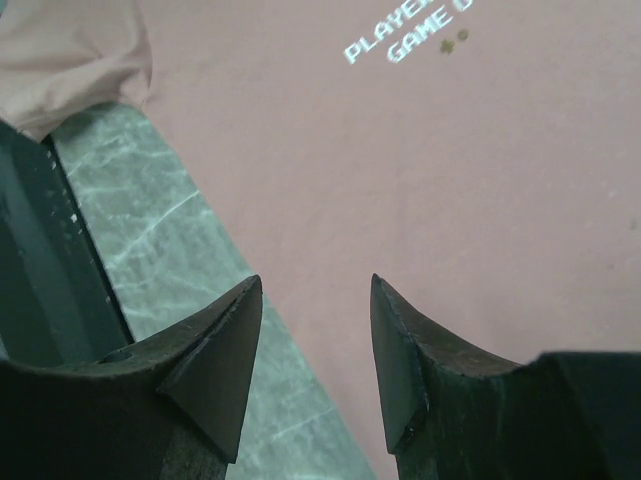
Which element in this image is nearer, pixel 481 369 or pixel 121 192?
pixel 481 369

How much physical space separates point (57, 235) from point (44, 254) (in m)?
0.021

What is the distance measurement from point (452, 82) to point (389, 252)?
136 millimetres

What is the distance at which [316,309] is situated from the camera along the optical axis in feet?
1.019

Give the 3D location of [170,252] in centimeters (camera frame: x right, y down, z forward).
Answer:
(-13.3, 1.2, 33.3)

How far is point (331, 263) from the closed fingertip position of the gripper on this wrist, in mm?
159

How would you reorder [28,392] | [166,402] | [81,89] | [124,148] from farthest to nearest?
[124,148]
[81,89]
[166,402]
[28,392]

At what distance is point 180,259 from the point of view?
0.331m

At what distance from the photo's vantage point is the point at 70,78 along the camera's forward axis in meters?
0.312

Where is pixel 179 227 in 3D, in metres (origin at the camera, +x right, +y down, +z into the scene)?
(-0.125, -0.009, 0.331)

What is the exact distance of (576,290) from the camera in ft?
0.914

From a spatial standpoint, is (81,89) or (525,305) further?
(81,89)

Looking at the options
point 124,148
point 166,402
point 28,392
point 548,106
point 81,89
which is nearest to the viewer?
point 28,392

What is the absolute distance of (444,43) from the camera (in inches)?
11.54

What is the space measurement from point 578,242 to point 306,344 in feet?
0.702

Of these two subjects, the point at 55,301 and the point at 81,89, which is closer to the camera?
the point at 81,89

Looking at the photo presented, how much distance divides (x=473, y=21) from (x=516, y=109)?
0.073 m

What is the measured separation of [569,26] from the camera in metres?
0.279

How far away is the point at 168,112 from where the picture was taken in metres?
0.328

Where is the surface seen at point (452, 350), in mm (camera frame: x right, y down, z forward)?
(25, 23, 80)

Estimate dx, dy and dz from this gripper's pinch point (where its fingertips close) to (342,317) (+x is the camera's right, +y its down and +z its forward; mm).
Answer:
(16, 43, 158)

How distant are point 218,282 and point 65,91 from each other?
7.72 inches

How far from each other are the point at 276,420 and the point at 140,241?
189 millimetres

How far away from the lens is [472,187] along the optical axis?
0.290 m

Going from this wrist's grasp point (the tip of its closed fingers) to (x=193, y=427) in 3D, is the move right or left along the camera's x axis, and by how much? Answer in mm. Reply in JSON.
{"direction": "left", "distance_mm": 21}

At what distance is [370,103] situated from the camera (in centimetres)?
30.3

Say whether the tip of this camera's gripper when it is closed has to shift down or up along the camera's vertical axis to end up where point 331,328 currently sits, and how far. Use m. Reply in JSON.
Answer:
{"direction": "down", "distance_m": 0.052}
